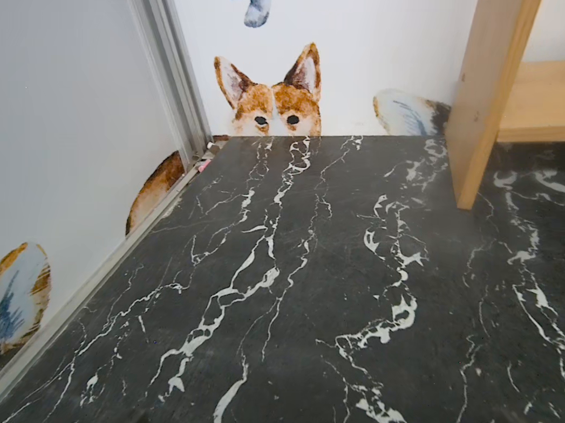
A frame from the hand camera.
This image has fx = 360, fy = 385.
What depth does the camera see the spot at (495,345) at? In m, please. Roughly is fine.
0.20
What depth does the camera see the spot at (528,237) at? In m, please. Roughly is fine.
0.27
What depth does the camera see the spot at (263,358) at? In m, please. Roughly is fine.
0.23
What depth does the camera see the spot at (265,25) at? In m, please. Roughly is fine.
0.46
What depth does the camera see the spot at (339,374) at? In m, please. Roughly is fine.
0.21
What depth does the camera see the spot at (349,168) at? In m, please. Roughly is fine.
0.40
